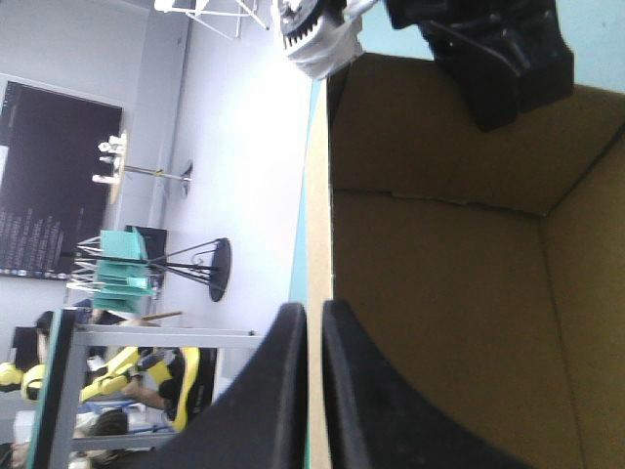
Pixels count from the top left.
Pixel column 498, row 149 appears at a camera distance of 31.1 centimetres.
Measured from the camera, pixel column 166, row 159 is 576.6 centimetres away.
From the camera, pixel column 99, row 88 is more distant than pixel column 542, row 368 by 514.8 centimetres.
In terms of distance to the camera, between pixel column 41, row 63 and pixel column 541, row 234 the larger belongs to pixel column 41, row 63.
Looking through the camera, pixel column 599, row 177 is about 32.3 centimetres away.
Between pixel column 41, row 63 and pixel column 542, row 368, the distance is 596.3 centimetres.
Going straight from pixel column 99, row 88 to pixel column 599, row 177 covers 590.9 centimetres.
